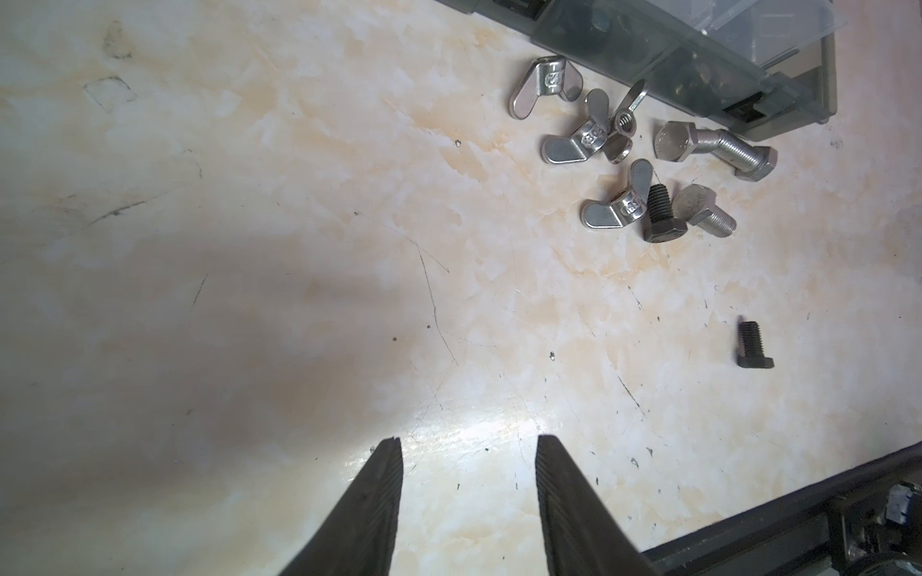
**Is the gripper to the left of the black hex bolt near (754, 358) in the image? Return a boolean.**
True

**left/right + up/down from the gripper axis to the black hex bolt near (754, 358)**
Right: 21.7 centimetres and down: 6.9 centimetres.

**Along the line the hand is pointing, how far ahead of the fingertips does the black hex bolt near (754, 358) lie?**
12.5 centimetres.

